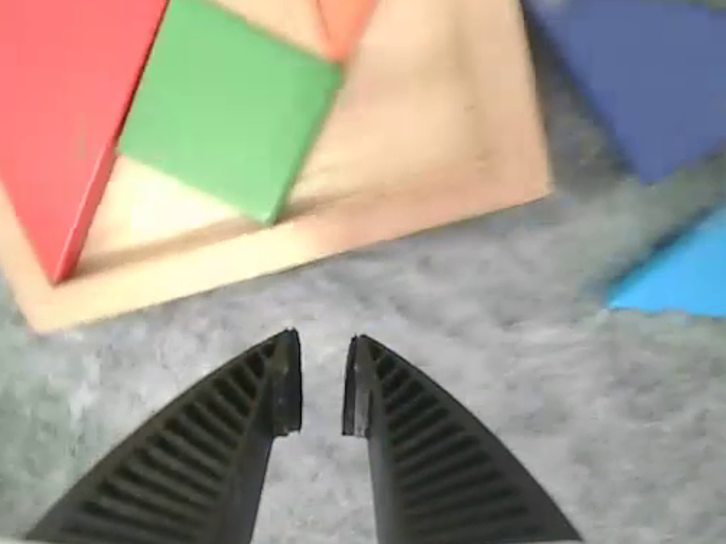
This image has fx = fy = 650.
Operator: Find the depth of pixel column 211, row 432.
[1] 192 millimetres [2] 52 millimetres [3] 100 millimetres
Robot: [3] 100 millimetres
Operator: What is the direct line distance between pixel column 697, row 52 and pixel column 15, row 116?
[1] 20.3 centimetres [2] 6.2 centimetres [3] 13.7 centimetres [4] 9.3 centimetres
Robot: [3] 13.7 centimetres
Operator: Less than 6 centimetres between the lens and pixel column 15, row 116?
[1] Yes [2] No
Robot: [2] No
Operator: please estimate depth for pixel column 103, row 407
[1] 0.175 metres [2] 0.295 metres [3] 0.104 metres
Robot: [1] 0.175 metres
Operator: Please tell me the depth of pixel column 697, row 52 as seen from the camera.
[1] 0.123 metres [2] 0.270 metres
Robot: [1] 0.123 metres
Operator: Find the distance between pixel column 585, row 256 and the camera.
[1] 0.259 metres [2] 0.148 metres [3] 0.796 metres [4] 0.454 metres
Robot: [2] 0.148 metres
